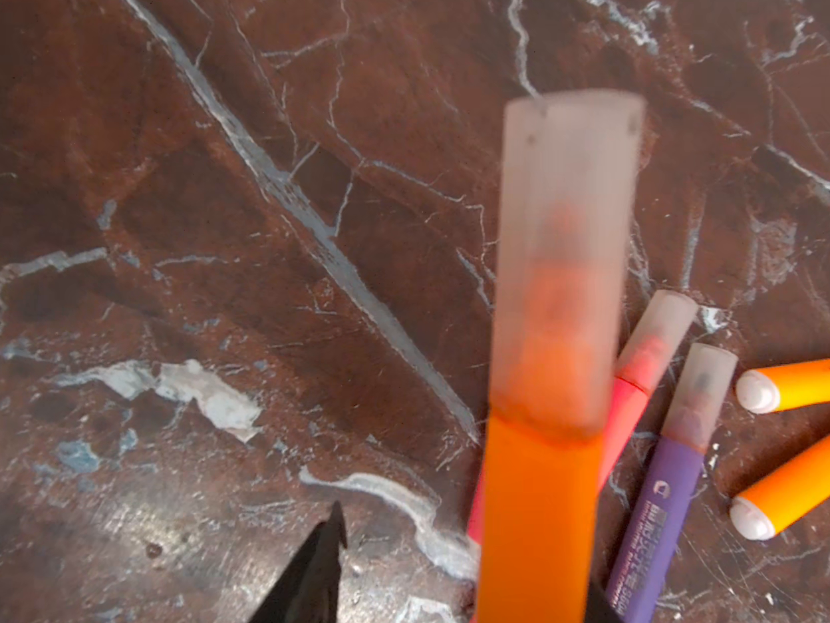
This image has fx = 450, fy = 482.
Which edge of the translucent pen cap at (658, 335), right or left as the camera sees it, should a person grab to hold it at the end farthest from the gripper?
Right
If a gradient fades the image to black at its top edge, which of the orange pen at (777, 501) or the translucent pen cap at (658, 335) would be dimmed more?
The translucent pen cap
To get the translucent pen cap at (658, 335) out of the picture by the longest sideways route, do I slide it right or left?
Left
